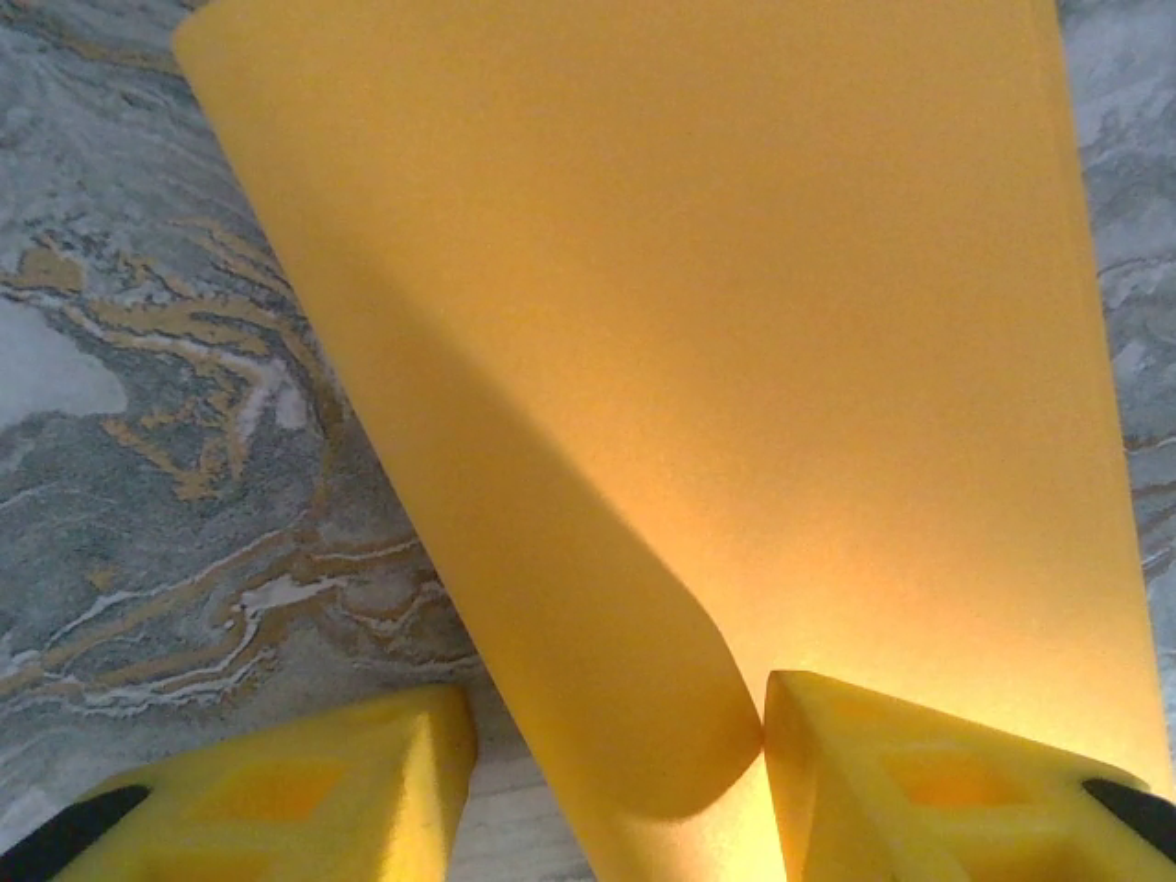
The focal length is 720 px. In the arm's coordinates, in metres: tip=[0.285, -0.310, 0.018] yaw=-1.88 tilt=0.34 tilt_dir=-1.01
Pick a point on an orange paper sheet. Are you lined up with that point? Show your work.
Orange paper sheet: pixel (701, 298)
Going straight down, the gripper lands at: (607, 713)
Gap right in the picture: about 0.010 m
Gap up in the picture: about 0.053 m
Picture right, in the arm's axes = (cos(yaw), sin(yaw)) = (cos(-1.88), sin(-1.88)) = (-0.304, -0.953)
Picture up, in the arm's axes = (-sin(yaw), cos(yaw)) = (0.953, -0.304)
Move = gap right * picture right + gap up * picture up = 0.010 * (-0.304, -0.953) + 0.053 * (0.953, -0.304) = (0.047, -0.026) m
Goal = tip + move = (0.285, -0.310) + (0.047, -0.026) = (0.332, -0.336) m
Length of the move = sqrt(0.047^2 + (-0.026)^2) = 0.054 m
Lined up (within 0.02 m)? 0.054 >= 0.02, so no
